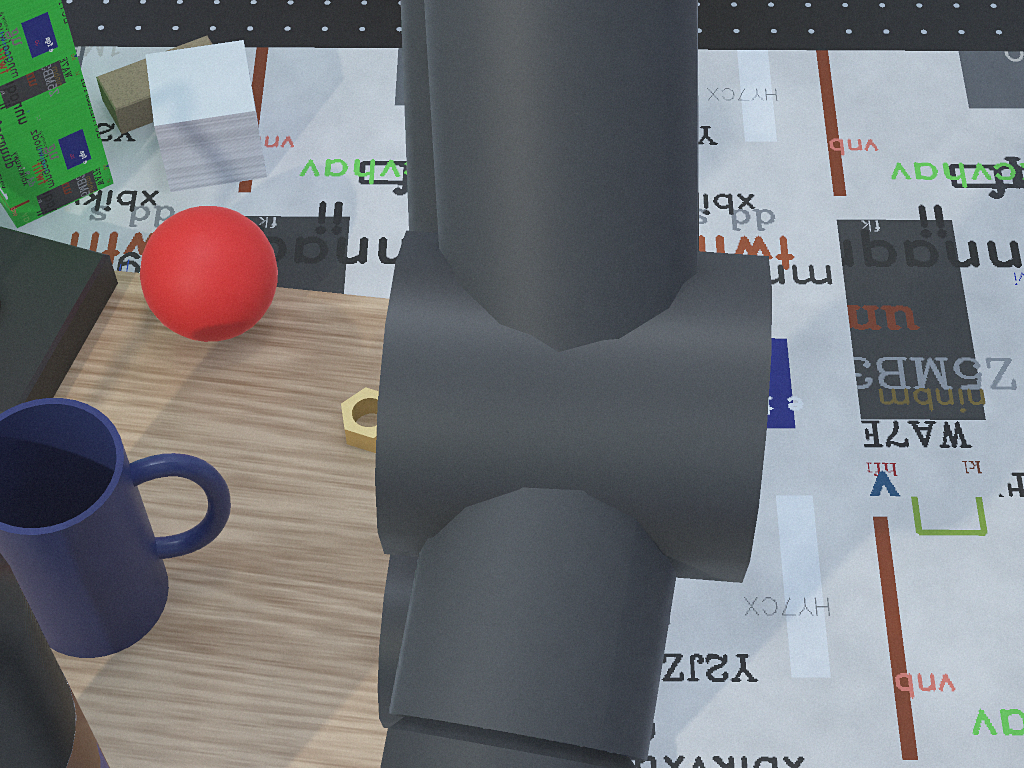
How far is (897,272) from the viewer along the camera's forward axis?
0.909 meters

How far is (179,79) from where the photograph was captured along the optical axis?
3.005 feet

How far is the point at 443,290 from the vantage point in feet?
1.139

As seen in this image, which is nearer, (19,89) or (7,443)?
(7,443)

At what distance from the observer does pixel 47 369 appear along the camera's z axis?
0.849 m

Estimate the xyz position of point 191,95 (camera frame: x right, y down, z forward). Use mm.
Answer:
(-165, -149, 910)

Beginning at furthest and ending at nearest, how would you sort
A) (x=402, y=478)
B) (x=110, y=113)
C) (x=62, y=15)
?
(x=110, y=113) > (x=62, y=15) > (x=402, y=478)

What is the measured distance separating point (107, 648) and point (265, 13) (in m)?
1.569

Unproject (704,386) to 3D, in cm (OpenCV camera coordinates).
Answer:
(3.7, 0.0, 33.8)

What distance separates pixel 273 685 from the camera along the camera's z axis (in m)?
0.779

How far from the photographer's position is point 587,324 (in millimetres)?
339

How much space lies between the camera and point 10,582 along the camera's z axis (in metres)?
0.543

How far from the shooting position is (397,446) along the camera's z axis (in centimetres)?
34.2

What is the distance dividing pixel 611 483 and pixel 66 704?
315 millimetres

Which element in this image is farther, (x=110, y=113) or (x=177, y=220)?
(x=110, y=113)

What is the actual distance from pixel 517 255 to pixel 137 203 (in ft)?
2.088

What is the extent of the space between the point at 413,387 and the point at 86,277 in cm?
56.9

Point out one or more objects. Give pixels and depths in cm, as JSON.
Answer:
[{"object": "block", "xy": [205, 116], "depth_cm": 90.1}]
